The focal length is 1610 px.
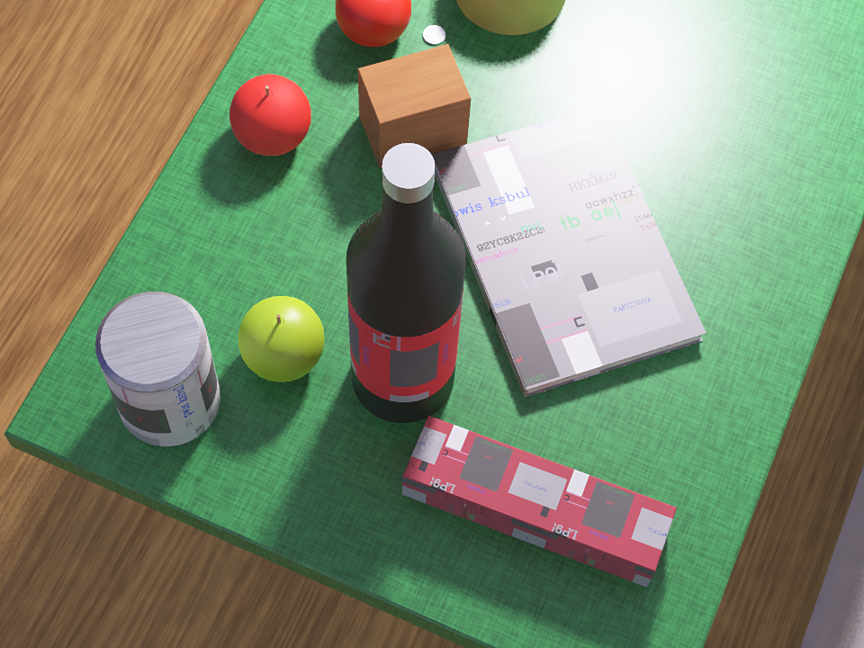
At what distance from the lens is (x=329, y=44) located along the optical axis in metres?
1.312

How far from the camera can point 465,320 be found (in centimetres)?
120.9

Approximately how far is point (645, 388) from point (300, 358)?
0.842 ft

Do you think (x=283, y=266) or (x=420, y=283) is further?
(x=283, y=266)

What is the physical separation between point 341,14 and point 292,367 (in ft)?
1.007

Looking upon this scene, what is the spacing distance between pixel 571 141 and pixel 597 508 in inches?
12.23

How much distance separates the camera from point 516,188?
124.3cm

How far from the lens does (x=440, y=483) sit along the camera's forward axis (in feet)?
3.651

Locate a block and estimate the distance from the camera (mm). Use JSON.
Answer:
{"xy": [414, 102], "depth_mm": 1212}

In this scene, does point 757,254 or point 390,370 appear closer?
point 390,370

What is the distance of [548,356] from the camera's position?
1.183m

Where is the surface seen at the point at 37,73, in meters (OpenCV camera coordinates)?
(-0.493, -0.313, 2.013)

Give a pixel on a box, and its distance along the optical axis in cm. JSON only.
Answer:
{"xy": [538, 500], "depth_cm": 110.9}

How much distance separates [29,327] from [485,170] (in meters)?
0.808

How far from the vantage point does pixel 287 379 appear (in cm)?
115.7

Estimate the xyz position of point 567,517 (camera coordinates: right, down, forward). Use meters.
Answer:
(0.093, 0.133, 1.105)

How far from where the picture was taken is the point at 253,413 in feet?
3.849

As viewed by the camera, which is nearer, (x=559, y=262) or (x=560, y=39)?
(x=559, y=262)

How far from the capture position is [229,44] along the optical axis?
2039 millimetres
